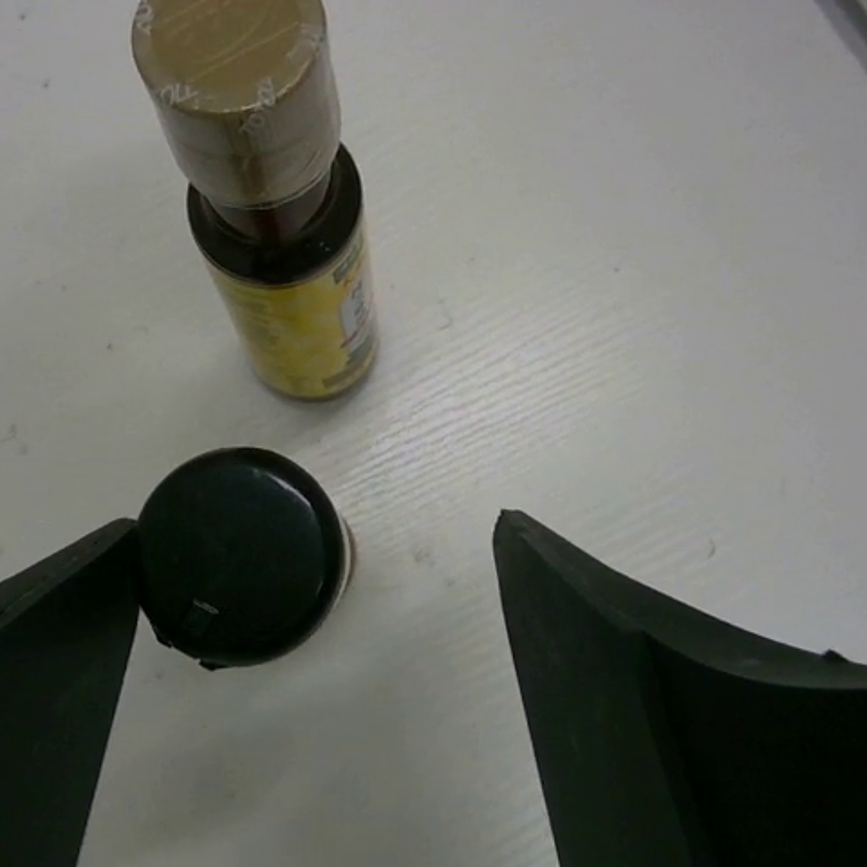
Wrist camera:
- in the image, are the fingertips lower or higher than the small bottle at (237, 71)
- In the image, the fingertips appear lower than the small bottle at (237, 71).
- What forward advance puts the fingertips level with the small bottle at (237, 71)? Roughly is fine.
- 2 cm ahead.
